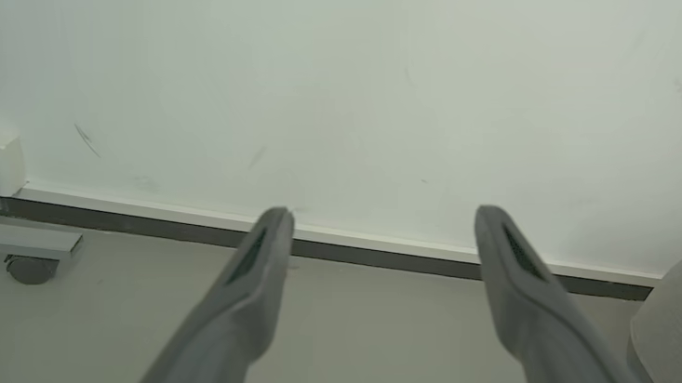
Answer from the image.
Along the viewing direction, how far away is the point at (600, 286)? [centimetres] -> Approximately 85.2 cm
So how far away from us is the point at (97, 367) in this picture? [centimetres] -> Approximately 59.3 cm
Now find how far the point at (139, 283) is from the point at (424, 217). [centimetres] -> Approximately 47.0 cm
